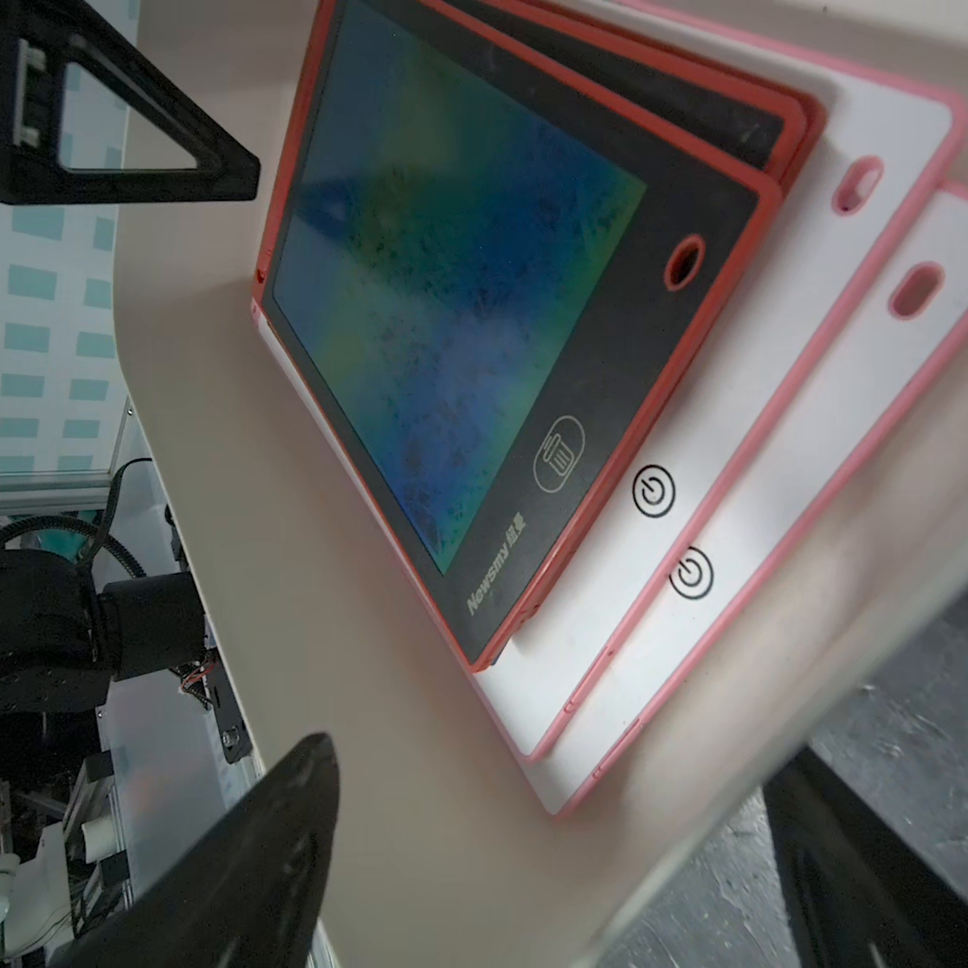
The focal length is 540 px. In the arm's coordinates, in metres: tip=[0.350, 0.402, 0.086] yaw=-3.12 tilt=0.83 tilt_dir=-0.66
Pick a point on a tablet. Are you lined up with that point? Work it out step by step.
Tablet: at (508, 247)
Spot straight below the gripper: (705, 683)
Offset right in the picture ~ -0.050 m
Offset up in the picture ~ 0.112 m
Picture right, in the arm's axes = (cos(yaw), sin(yaw)) = (cos(-3.12), sin(-3.12)) = (-1.000, -0.022)
Picture up, in the arm's axes = (-sin(yaw), cos(yaw)) = (0.022, -1.000)
Move = offset right * picture right + offset up * picture up = -0.050 * (-1.000, -0.022) + 0.112 * (0.022, -1.000) = (0.052, -0.111) m
Target = tip + move = (0.350, 0.402) + (0.052, -0.111) = (0.402, 0.291) m
Distance to move = sqrt(0.052**2 + (-0.111)**2) = 0.123 m
Lined up (within 0.02 m)? 0.123 >= 0.02, so no
